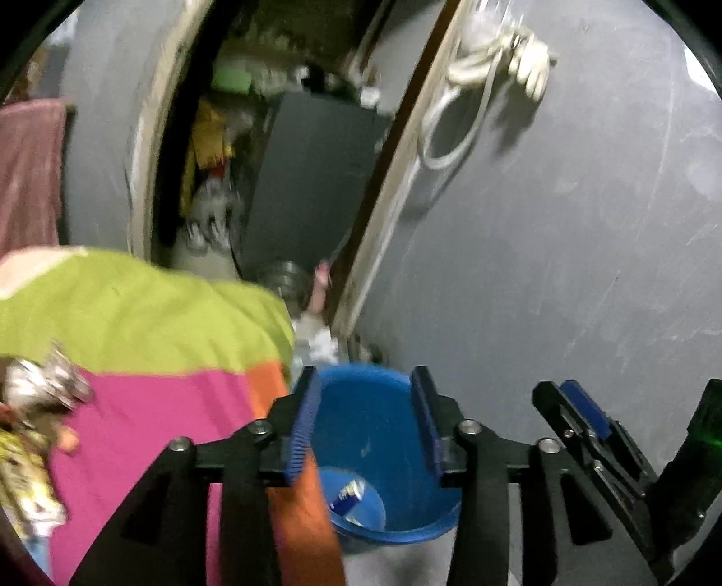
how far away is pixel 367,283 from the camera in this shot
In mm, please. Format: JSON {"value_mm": 944}
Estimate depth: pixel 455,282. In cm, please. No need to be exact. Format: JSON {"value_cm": 74}
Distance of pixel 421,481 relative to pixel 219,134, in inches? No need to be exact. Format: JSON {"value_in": 66}
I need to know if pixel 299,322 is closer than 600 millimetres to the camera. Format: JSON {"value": false}
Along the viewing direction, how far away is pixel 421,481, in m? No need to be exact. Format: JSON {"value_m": 0.38}
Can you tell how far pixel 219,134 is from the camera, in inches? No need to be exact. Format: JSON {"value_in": 45}
